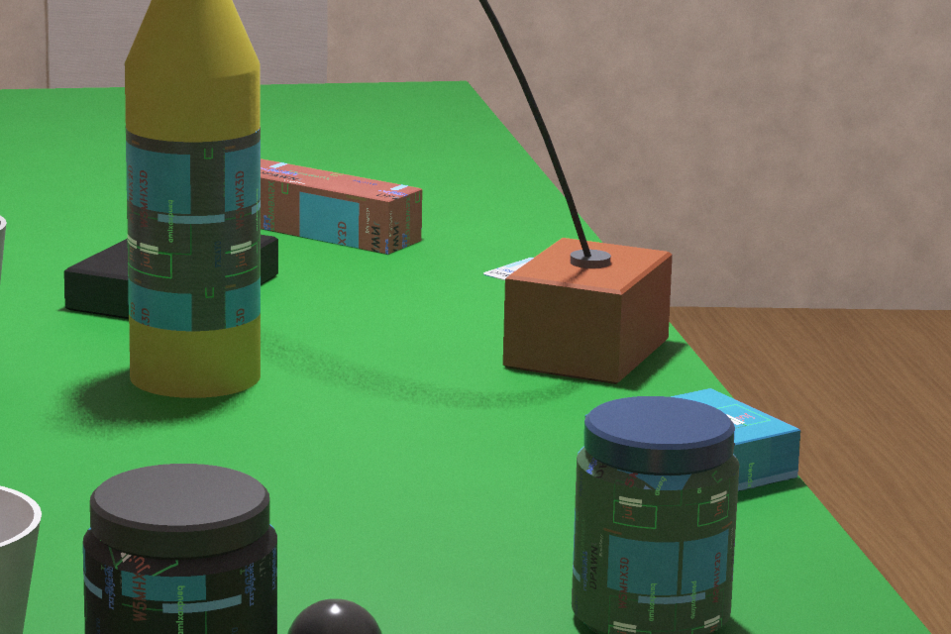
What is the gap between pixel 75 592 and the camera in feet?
4.080

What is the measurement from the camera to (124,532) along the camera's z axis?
1.062 m

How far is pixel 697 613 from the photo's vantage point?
1194 mm

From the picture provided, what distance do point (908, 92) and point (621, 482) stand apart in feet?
10.844

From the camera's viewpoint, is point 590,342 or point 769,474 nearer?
point 769,474

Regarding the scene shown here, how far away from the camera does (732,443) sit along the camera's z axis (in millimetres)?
1193

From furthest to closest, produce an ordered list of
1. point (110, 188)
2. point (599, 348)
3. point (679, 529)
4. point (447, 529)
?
point (110, 188) > point (599, 348) > point (447, 529) > point (679, 529)

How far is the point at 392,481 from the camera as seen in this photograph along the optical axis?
4.561 feet

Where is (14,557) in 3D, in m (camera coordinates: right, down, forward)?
(-0.193, 0.101, 1.108)

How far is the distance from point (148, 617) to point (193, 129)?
0.457 m

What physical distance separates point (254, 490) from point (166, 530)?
52 mm

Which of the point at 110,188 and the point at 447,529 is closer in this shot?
the point at 447,529

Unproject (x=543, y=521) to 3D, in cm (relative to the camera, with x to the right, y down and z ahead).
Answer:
(3.4, 10.4, 134.2)

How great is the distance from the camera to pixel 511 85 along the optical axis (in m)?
4.362

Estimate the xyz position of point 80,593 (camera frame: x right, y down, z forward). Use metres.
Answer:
(-0.185, 0.130, 1.243)

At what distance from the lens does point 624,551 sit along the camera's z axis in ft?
3.882

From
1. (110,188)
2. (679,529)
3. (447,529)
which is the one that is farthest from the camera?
(110,188)

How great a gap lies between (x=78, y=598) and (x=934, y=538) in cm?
242.4

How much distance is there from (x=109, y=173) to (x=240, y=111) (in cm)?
53.3

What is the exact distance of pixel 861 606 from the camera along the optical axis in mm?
1249

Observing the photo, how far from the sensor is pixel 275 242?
5.678 ft

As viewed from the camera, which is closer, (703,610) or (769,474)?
(703,610)

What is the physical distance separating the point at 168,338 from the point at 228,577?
45.0 cm
